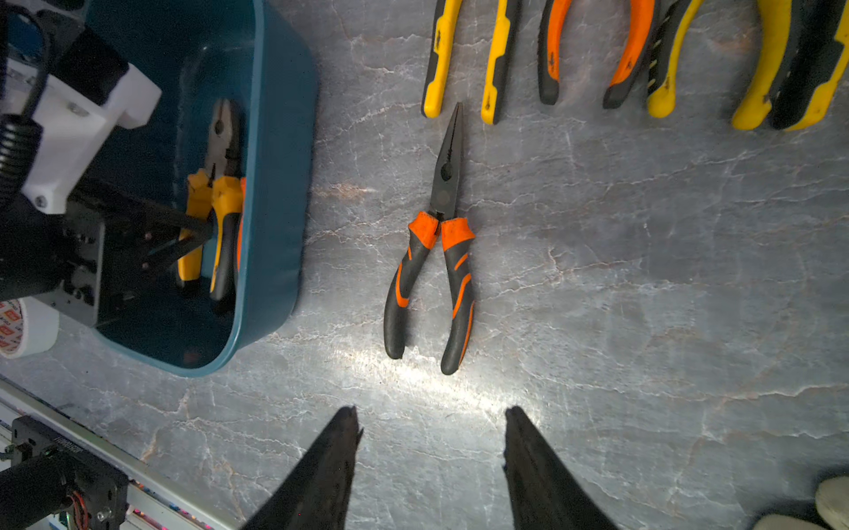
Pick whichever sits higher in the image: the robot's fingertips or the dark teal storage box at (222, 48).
the dark teal storage box at (222, 48)

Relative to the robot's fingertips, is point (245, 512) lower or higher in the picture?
lower

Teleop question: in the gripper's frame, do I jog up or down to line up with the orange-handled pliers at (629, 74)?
up

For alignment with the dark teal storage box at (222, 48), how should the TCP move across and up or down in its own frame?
left by 175 mm and up by 123 mm

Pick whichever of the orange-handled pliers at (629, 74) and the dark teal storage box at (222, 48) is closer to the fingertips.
the orange-handled pliers

